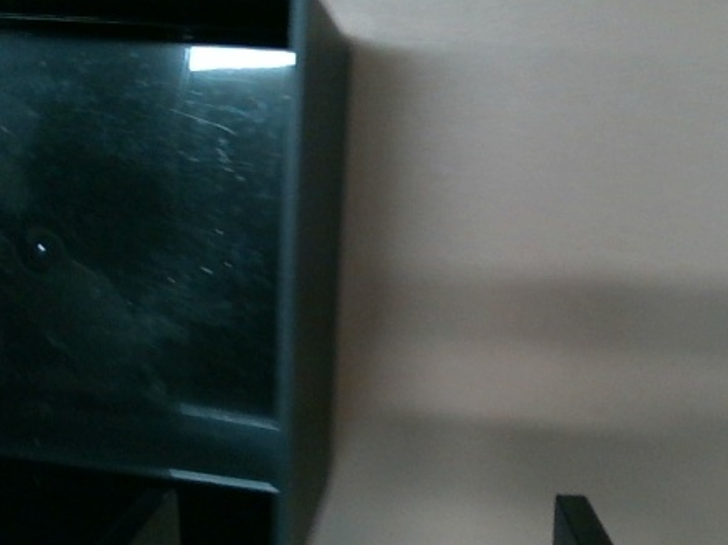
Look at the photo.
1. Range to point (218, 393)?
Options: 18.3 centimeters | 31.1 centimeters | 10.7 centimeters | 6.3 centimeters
31.1 centimeters
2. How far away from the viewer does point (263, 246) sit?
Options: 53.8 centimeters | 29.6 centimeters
29.6 centimeters
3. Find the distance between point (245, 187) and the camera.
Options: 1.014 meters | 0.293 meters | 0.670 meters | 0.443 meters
0.293 meters
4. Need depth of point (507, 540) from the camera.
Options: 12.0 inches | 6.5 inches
12.0 inches
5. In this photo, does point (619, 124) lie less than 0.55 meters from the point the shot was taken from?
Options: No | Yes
Yes
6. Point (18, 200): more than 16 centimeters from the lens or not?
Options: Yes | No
Yes
